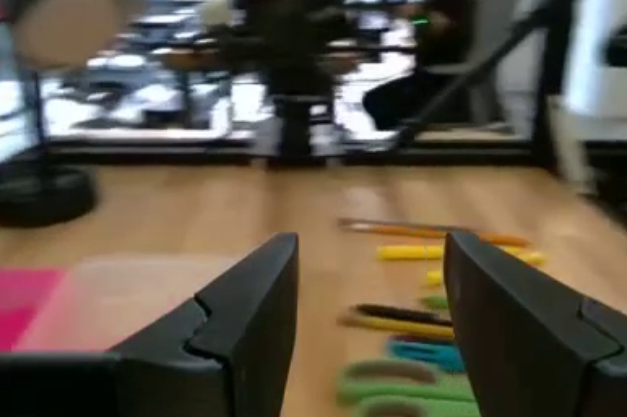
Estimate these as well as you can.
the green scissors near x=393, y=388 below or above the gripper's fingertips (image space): Below.
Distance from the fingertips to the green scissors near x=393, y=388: 256mm.
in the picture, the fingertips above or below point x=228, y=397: Above.
